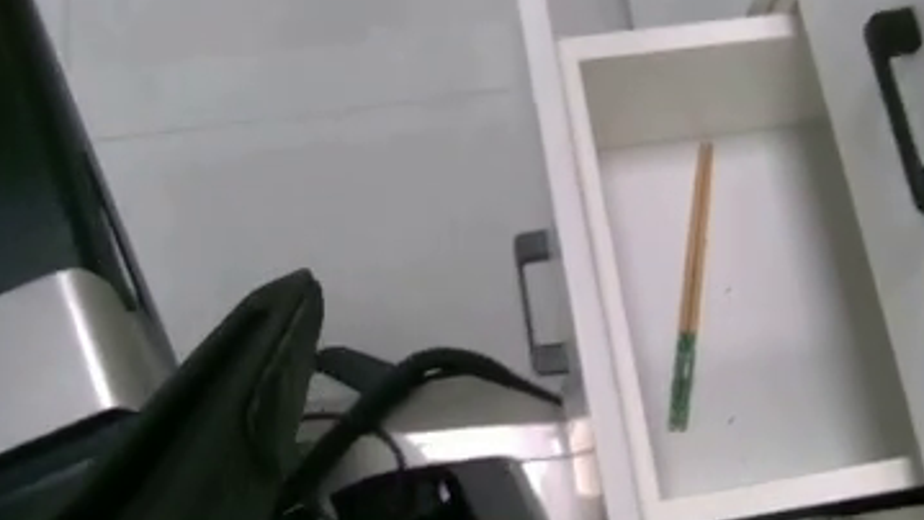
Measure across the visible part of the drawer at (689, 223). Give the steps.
Real size ≈ 31.7 cm
Edges: (643, 33), (761, 515)
Size in pixels = √((761 − 643)² + (515 − 33)²) = 496 px
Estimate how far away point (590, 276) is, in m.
0.475
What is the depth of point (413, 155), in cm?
105.0
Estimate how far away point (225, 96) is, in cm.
108.0
